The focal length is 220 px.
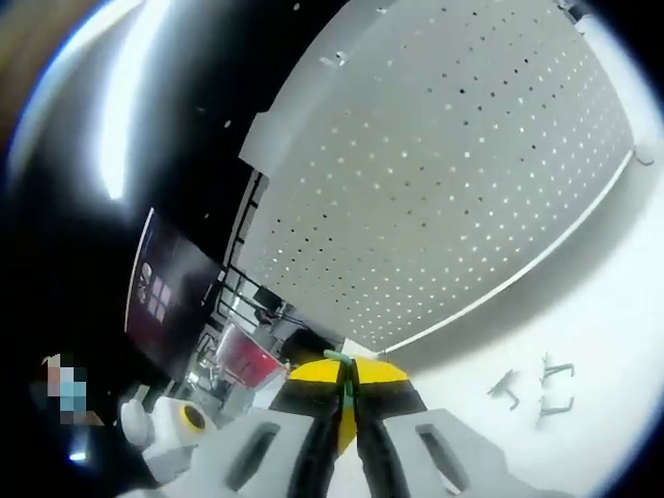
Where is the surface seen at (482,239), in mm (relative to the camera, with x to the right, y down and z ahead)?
(183, -21, 250)

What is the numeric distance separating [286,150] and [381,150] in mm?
116

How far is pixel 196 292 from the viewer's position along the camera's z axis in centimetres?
54.0

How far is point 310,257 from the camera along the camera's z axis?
0.340 metres

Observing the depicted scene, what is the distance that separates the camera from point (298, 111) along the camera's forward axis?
235.3 centimetres

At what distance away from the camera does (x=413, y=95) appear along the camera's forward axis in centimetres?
17.6

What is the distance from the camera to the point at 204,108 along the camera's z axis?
156.6 cm

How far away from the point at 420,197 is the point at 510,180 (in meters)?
0.120

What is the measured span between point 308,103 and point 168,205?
222.1 centimetres

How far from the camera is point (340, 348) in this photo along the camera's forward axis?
251.0cm

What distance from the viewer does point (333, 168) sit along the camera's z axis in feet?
0.812

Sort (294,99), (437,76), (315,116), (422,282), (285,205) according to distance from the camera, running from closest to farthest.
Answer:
1. (437,76)
2. (315,116)
3. (285,205)
4. (422,282)
5. (294,99)

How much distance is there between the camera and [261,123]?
2.469 metres

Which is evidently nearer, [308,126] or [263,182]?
[308,126]

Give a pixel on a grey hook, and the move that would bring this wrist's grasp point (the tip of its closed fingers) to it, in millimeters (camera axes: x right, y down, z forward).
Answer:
(505, 385), offset (189, 108, 54)

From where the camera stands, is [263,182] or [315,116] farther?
[263,182]

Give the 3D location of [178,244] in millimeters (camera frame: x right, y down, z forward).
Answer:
(-490, -30, 511)

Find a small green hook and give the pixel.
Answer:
(334, 356)

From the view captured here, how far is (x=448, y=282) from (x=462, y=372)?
0.143 m
